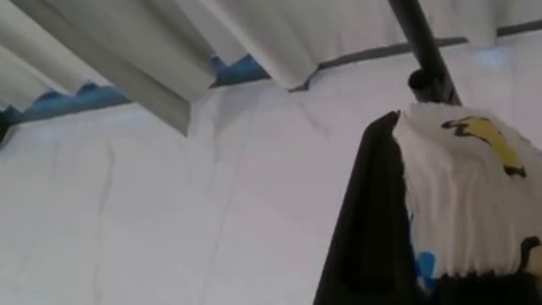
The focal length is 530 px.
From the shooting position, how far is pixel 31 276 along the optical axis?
1.834 meters

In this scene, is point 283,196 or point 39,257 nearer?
point 283,196

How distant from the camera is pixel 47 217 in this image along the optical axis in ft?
6.411

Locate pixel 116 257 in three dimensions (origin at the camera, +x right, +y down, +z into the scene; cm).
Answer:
(-45.4, 31.8, 167.6)

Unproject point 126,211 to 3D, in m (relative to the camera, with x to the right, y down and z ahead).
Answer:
(-0.446, 0.186, 1.753)

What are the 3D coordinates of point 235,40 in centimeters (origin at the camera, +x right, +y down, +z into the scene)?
(-9.9, -33.5, 160.2)

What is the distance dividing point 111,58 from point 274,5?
49.2cm

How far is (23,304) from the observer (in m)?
1.789

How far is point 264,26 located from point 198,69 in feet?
1.071

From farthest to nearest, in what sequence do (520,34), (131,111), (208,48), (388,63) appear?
(131,111) → (208,48) → (388,63) → (520,34)

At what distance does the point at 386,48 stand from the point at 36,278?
1.328 m

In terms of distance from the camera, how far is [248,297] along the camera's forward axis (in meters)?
1.350

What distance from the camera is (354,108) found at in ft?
4.798

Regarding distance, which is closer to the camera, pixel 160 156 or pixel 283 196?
pixel 283 196

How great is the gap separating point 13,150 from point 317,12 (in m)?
1.463

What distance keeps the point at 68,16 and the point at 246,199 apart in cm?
67.2

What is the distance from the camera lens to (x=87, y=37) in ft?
4.947

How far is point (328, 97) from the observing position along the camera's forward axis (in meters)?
1.534

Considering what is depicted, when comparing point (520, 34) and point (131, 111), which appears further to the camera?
point (131, 111)

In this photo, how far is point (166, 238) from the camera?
1601mm

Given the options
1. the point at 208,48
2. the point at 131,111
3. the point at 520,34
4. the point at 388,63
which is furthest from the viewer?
the point at 131,111

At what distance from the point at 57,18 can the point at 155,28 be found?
245 mm

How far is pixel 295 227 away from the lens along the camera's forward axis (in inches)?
54.20
